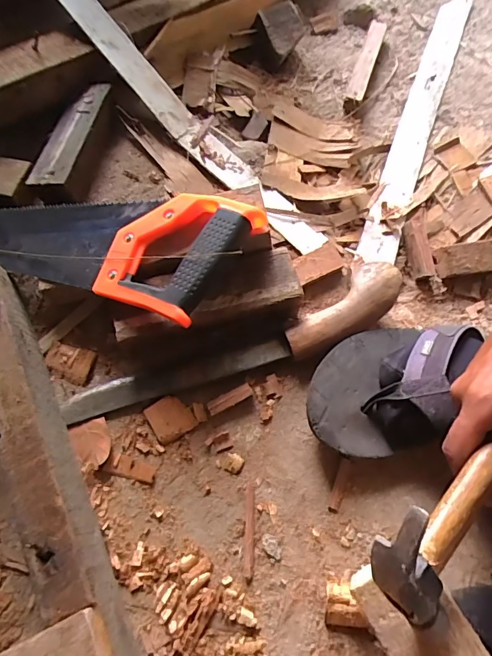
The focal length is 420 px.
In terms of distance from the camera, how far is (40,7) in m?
0.544

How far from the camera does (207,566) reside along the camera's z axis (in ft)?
1.139

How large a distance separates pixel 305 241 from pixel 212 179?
0.442 feet

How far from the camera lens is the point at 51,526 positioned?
12.12 inches

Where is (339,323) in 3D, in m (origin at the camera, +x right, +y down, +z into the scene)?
(0.087, -0.004, 0.398)

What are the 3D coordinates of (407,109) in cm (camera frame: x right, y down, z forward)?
(22.0, -29.8, 57.9)

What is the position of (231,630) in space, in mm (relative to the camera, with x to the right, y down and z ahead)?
(-11, 238, 334)

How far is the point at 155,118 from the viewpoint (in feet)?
1.674

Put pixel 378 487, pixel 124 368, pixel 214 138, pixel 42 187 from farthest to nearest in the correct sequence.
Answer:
1. pixel 214 138
2. pixel 42 187
3. pixel 124 368
4. pixel 378 487

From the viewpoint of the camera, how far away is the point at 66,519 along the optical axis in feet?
1.024

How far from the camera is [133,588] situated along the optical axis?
343mm

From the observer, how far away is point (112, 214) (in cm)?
41.3

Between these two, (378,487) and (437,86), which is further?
(437,86)

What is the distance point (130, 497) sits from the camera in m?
0.372

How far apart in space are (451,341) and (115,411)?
311 millimetres

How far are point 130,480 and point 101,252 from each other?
21.3 centimetres

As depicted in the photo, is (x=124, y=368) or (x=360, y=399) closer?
(x=360, y=399)

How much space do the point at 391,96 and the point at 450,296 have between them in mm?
319

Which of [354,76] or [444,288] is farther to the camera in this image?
[354,76]

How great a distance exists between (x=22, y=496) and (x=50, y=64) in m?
0.475

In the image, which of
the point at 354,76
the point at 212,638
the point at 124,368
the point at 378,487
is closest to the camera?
the point at 212,638

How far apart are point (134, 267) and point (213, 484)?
0.675 feet

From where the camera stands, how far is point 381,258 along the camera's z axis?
48.0 cm
